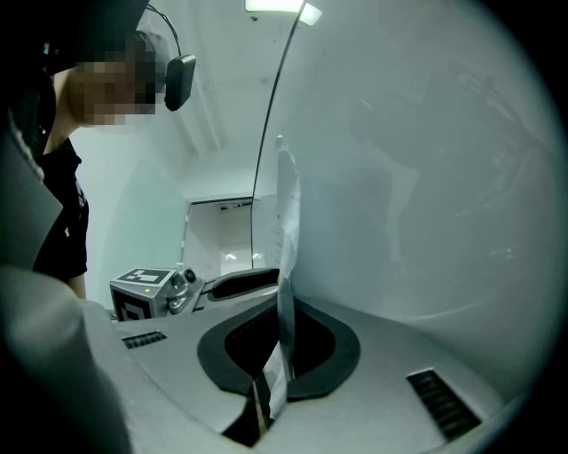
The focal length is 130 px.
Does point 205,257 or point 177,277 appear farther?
point 205,257

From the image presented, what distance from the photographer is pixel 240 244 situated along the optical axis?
3.285m

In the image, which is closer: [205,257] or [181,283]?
[181,283]

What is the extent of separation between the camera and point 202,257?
228.9cm

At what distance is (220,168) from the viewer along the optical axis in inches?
71.22

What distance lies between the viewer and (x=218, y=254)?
2.955 metres

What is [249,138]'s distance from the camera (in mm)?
2094

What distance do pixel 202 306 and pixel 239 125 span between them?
2542 mm

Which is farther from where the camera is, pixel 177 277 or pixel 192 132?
pixel 192 132

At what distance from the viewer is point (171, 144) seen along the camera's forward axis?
144.0cm

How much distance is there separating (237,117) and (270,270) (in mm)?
2472

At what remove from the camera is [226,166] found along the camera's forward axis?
1836 mm

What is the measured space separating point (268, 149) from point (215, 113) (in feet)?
7.346

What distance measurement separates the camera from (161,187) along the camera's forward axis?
1080mm

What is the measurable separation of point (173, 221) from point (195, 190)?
1.944 ft

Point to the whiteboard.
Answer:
(426, 194)

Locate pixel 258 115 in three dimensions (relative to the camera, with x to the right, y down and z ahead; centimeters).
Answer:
(-41.1, -176.2, 177.3)

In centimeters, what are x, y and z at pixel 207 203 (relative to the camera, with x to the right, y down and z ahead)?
(-102.4, -29.2, 162.4)
